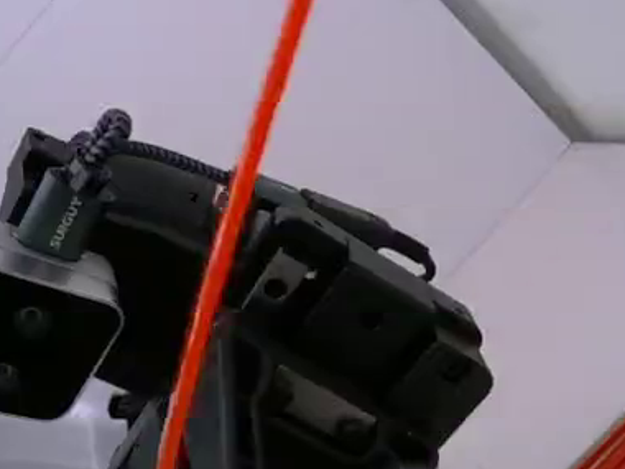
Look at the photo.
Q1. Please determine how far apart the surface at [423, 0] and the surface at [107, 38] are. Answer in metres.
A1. Approximately 0.395 metres

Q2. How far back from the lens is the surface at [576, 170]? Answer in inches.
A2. Approximately 33.2 inches

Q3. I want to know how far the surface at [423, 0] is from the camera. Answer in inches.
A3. Approximately 32.9 inches

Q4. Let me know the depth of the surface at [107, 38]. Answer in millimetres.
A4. Approximately 774 millimetres

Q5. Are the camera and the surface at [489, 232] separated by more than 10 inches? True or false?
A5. True

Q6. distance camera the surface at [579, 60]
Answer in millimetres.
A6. Approximately 774 millimetres

